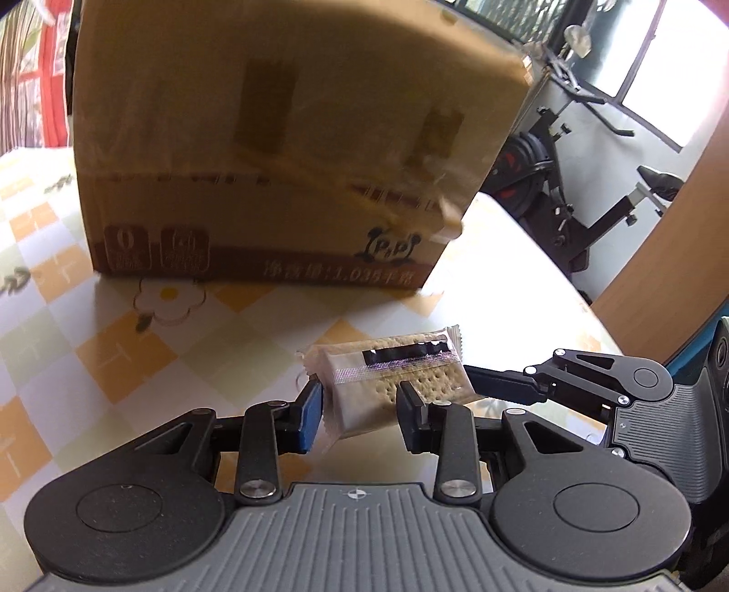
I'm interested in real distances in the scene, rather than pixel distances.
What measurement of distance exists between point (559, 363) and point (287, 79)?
9.21 inches

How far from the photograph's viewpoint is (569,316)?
368 millimetres

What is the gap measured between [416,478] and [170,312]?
190 mm

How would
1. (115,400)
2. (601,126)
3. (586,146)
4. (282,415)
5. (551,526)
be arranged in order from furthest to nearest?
(586,146) > (601,126) > (115,400) > (282,415) > (551,526)

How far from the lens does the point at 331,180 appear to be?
0.197 meters

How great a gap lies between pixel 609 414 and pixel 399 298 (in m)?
0.190

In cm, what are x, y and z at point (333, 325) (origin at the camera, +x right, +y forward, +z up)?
(-1.8, 24.5, -1.2)

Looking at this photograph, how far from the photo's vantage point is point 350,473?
17.2cm

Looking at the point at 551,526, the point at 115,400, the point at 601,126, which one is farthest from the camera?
the point at 601,126

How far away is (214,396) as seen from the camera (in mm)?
178

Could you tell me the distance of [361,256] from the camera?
10.01 inches

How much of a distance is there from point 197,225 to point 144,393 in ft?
0.355

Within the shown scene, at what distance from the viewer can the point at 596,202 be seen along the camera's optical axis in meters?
1.297

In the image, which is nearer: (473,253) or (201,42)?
(201,42)

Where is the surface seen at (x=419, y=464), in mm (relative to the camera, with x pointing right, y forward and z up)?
(37, 187, -94)

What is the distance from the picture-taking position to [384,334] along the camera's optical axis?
25.4cm

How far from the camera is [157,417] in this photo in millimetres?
156

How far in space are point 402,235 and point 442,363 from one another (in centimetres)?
11.6

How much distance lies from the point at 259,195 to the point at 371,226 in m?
0.081

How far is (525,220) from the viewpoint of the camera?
59.33 inches

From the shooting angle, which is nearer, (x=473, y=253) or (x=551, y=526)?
(x=551, y=526)

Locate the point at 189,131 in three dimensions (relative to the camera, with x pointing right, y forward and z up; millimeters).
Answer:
(-90, 148, 95)

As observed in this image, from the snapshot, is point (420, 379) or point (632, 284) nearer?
point (420, 379)
